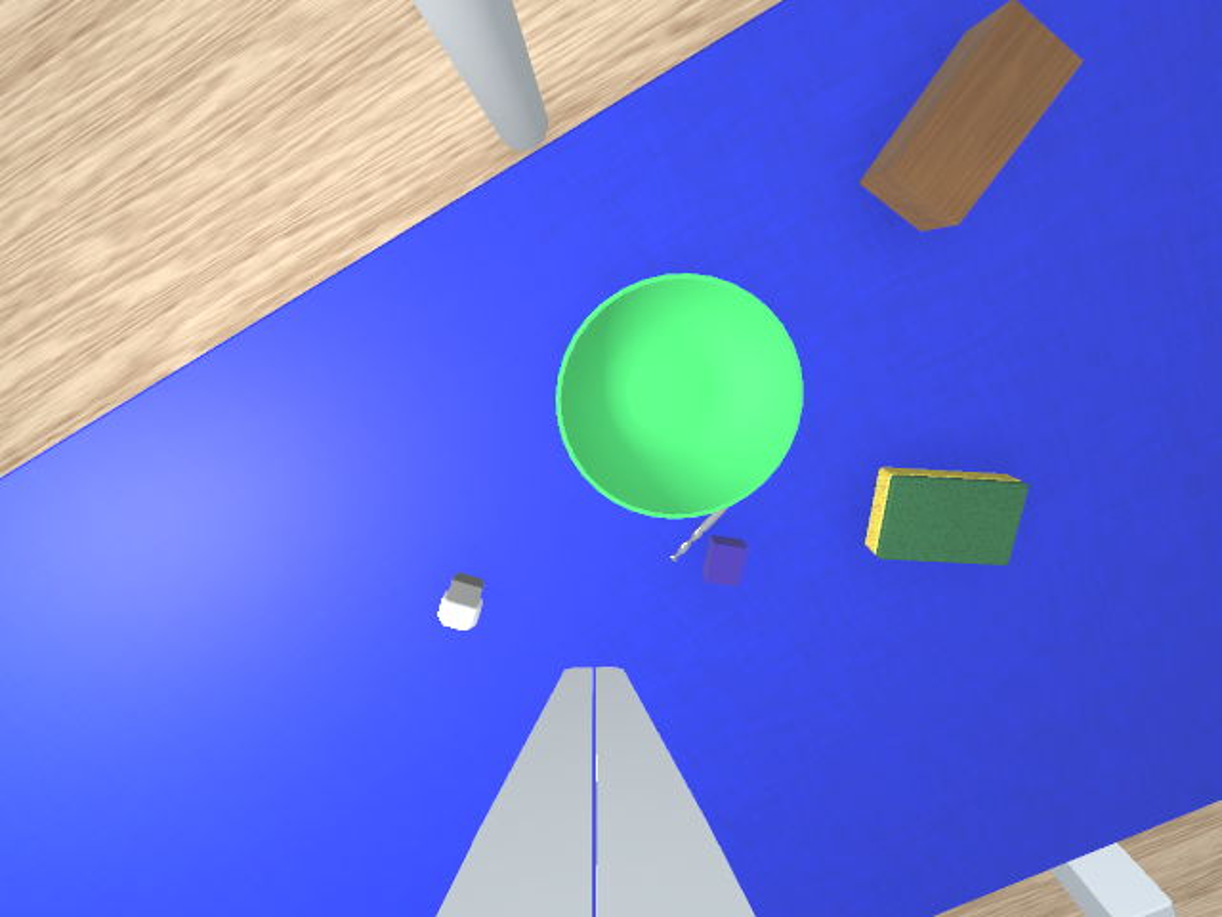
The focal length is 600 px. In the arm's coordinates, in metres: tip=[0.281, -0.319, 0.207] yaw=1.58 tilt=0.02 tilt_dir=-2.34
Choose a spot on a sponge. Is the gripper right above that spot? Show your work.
Sponge: pixel (946, 516)
Going straight down, the gripper lands at: (597, 430)
Offset right in the picture ≈ 0.247 m
Offset up in the picture ≈ -0.061 m
Picture right, in the arm's axes = (cos(yaw), sin(yaw)) = (cos(1.58), sin(1.58)) = (-0.009, 1.000)
Picture up, in the arm's axes = (-sin(yaw), cos(yaw)) = (-1.000, -0.009)
Move = offset right × picture right + offset up × picture up = 0.247 × (-0.009, 1.000) + (-0.061) × (-1.000, -0.009) = (0.059, 0.248) m
Target = tip + move = (0.281, -0.319) + (0.059, 0.248) = (0.340, -0.071) m
Length of the move = √(0.059² + 0.248²) = 0.255 m
Lined up (within 0.02 m)? 0.255 ≥ 0.02, so no
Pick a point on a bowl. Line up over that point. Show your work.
Bowl: pixel (678, 396)
Going straight down, the gripper lands at: (597, 430)
Offset right in the picture ≈ 0.056 m
Offset up in the picture ≈ 0.020 m
Picture right, in the arm's axes = (cos(yaw), sin(yaw)) = (cos(1.58), sin(1.58)) = (-0.009, 1.000)
Picture up, in the arm's axes = (-sin(yaw), cos(yaw)) = (-1.000, -0.009)
Move = offset right × picture right + offset up × picture up = 0.056 × (-0.009, 1.000) + 0.020 × (-1.000, -0.009) = (-0.021, 0.056) m
Target = tip + move = (0.281, -0.319) + (-0.021, 0.056) = (0.260, -0.263) m
Length of the move = √((-0.021)² + 0.056²) = 0.060 m
Lined up already (within 0.02 m)? 0.060 ≥ 0.02, so no
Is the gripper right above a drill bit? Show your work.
Drill bit: pixel (699, 532)
Going straight down, the gripper lands at: (597, 430)
Offset right in the picture ≈ 0.076 m
Offset up in the picture ≈ -0.082 m
Picture right, in the arm's axes = (cos(yaw), sin(yaw)) = (cos(1.58), sin(1.58)) = (-0.009, 1.000)
Picture up, in the arm's axes = (-sin(yaw), cos(yaw)) = (-1.000, -0.009)
Move = offset right × picture right + offset up × picture up = 0.076 × (-0.009, 1.000) + (-0.082) × (-1.000, -0.009) = (0.081, 0.077) m
Target = tip + move = (0.281, -0.319) + (0.081, 0.077) = (0.362, -0.242) m
Length of the move = √(0.081² + 0.077²) = 0.112 m
Lined up (within 0.02 m)? 0.112 ≥ 0.02, so no
